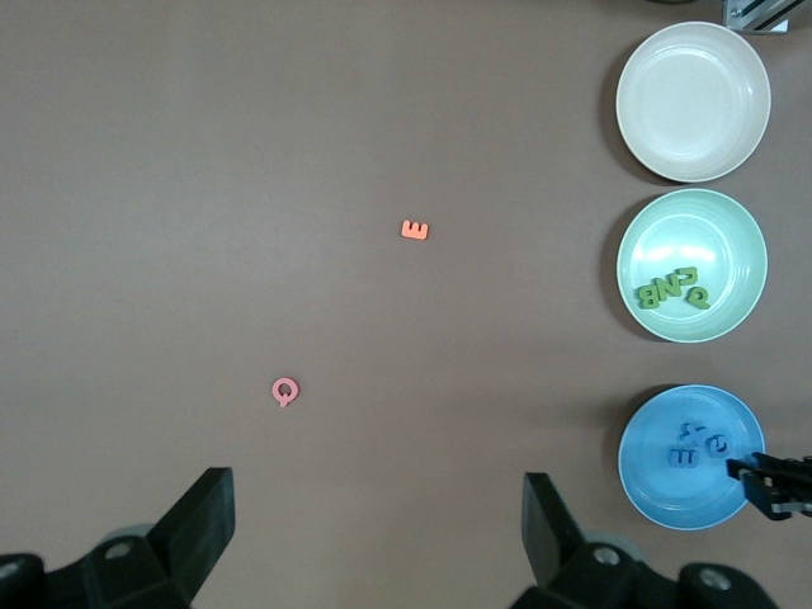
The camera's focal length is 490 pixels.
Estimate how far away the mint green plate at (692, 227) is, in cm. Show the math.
True span ≈ 19.6 cm
Opposite edges: (692, 189), (692, 341)
Span in the image = 341 − 189 = 152 px
Depth = focal length × true span ÷ span in the image = 490 × 19.6 ÷ 152 = 63.2 cm
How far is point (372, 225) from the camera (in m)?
0.637
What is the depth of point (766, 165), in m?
0.647
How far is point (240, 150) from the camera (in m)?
0.626
